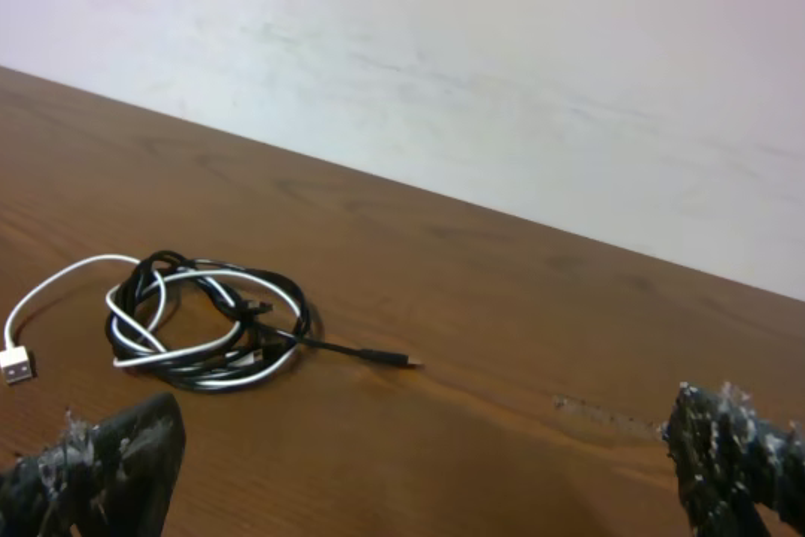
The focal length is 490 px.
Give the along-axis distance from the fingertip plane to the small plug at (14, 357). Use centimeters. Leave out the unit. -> 16.6
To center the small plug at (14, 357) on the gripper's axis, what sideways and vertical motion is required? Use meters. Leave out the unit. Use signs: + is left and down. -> (0.243, 0.098)
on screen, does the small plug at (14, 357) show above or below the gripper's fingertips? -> above
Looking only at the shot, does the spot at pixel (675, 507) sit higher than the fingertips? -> no
